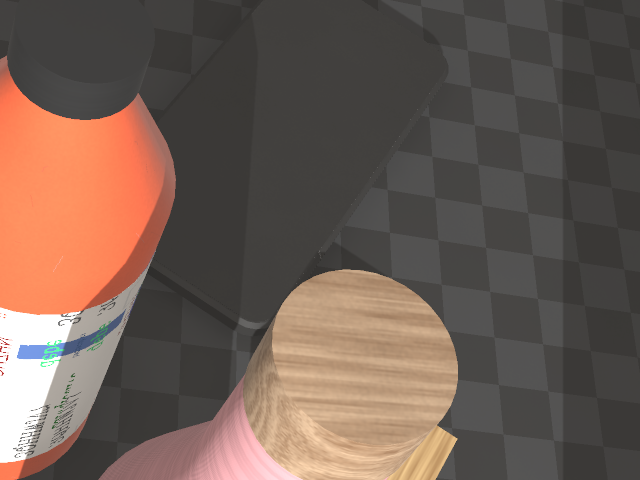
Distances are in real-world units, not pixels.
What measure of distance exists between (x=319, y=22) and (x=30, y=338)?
0.240 m

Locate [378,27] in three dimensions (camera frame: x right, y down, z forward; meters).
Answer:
(0.023, -0.083, 0.573)

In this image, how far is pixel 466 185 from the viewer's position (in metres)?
0.555

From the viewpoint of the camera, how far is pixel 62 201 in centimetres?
33.1

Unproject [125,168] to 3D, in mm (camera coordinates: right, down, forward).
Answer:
(-44, -16, 336)

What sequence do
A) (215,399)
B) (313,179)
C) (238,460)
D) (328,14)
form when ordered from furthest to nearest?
(328,14)
(313,179)
(215,399)
(238,460)

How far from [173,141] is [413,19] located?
5.15 inches

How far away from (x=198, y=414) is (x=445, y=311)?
10.2 cm

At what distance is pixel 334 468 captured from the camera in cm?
22.4

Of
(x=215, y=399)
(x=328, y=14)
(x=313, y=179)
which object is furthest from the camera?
(x=328, y=14)

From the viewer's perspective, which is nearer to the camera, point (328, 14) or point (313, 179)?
point (313, 179)

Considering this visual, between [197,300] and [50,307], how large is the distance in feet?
0.451

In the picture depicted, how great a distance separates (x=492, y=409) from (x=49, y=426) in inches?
6.42

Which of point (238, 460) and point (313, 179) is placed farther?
point (313, 179)

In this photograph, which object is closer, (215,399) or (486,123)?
(215,399)

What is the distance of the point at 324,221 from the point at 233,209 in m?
0.033

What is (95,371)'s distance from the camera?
0.403 metres

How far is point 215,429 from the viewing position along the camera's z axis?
249 mm

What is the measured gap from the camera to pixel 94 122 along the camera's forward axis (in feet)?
1.060

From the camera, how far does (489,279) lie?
535 millimetres

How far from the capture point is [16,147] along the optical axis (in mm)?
325

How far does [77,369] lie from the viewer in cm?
38.9

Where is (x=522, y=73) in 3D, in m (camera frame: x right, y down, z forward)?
(0.082, -0.067, 0.596)
